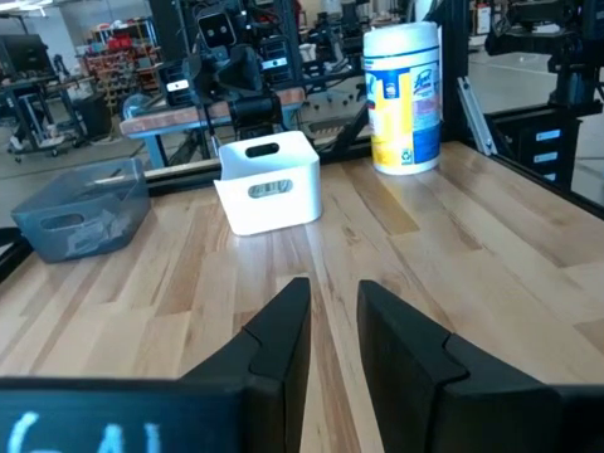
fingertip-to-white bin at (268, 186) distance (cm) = 42
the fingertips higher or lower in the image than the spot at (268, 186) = lower
